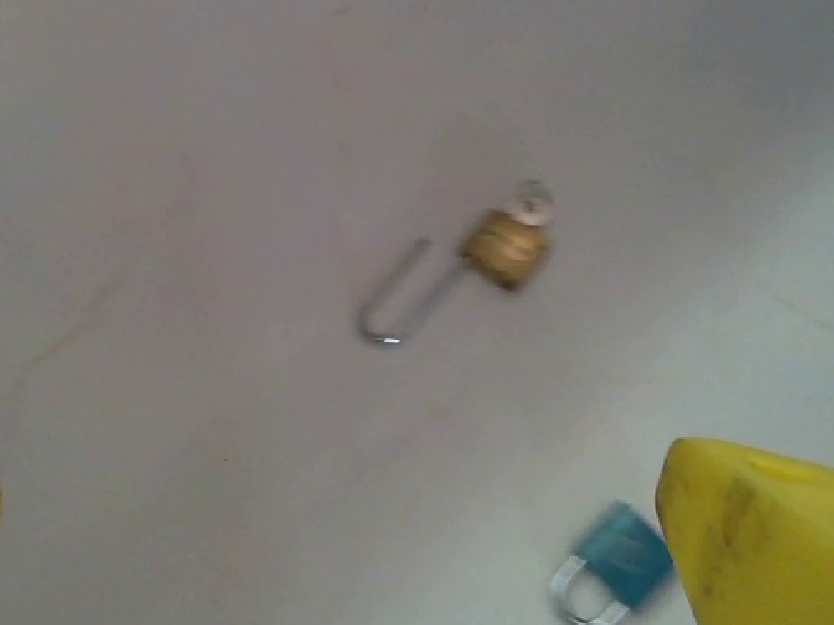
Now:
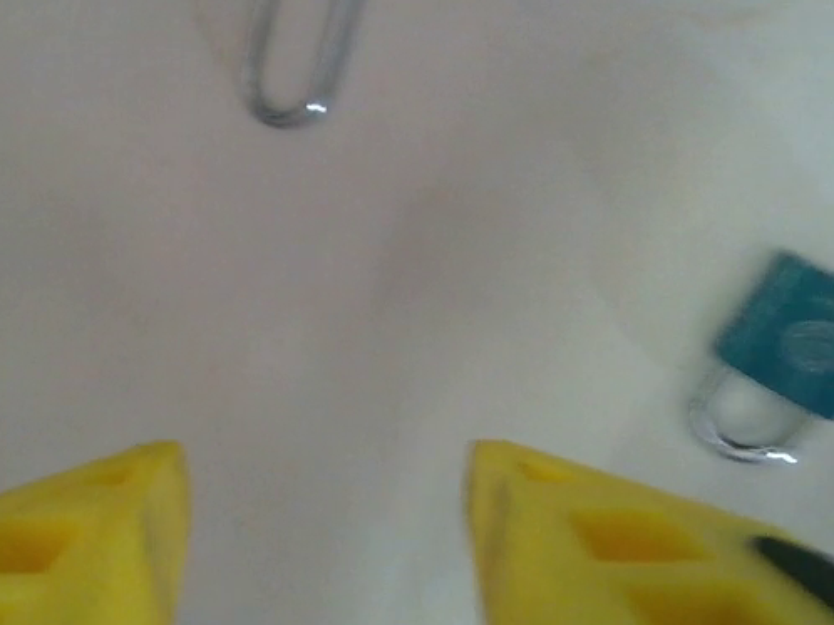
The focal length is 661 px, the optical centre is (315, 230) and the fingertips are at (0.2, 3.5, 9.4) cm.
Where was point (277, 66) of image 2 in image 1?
[381, 313]
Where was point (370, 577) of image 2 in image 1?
out of view
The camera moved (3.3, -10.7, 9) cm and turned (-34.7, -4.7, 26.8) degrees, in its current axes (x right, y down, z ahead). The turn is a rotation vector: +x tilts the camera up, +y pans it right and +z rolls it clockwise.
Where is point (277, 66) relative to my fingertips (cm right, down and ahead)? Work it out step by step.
In image 1: (381, 313)
Lens distortion: small
Corrected for the turn = (381, 313) rotated by (34.7, 4.7, -26.8) degrees = (379, -162)
Disparity in y = -162 - 66 = -228 px
Pixels from centre = -162 - 230 = -392 px
Depth = (focal length * move down - pixels from centre * move ahead) / disparity = (661 * (-10.7) - (-392) * 9) / (-228) = (-7072.7 - (-3528)) / (-228) = -3544.7 / (-228) = 15.5 cm
Right of the camera = (x - centre x) * depth / focal length = (277 - 315) * 15.5 / 661 = -0.9 cm
Down from the camera = (y - centre y) * depth / focal length = (66 - 230) * 15.5 / 661 = -3.8 cm
From the fingertips = (right, down, depth) - fingertips = (-0.9, -3.8, 15.5) - (0.2, 3.5, 9.4) = (-1.1, -7.3, 6.1) cm
Is that point where the fingertips would close? no
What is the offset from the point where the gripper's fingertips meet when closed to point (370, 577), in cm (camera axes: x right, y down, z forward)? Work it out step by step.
In image 1: out of view, so can't triangulate
Depth: about 17.4 cm
Right of the camera = (x - centre x) * depth / focal length = (370 - 315) * 17.4 / 661 = 1.4 cm
Down from the camera = (y - centre y) * depth / focal length = (577 - 230) * 17.4 / 661 = 9.1 cm
From the fingertips = (right, down, depth) - fingertips = (1.4, 9.1, 17.4) - (0.2, 3.5, 9.4) = (1.2, 5.6, 8.0) cm
Is that point where the fingertips would close? no
